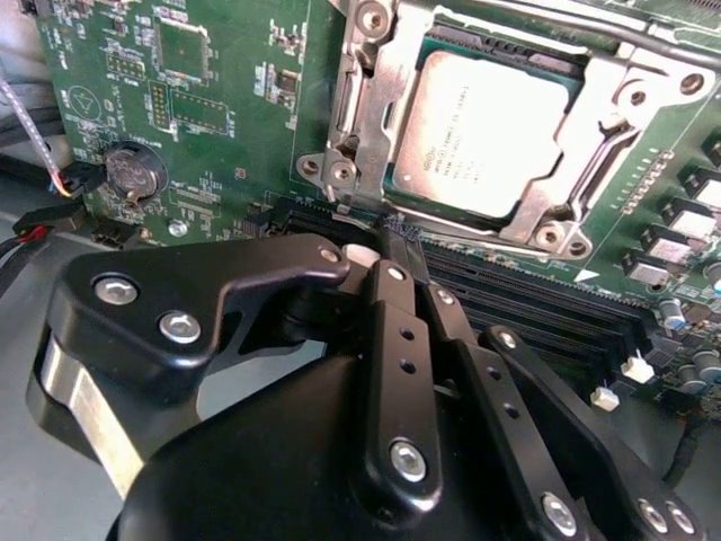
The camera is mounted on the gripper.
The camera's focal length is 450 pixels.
deeper object, the point at (158, 214) vs the point at (647, 18): the point at (158, 214)
distance from camera to the point at (125, 130): 6.3in
depth order the point at (510, 339) vs the point at (300, 446) - farther: the point at (510, 339)
the point at (241, 72) depth from viewpoint: 5.4in
depth reading for the point at (263, 23): 5.0in
Euclidean the point at (300, 446)–the point at (241, 72): 4.6in
Euclidean distance the point at (125, 130) to the point at (647, 18): 6.4in
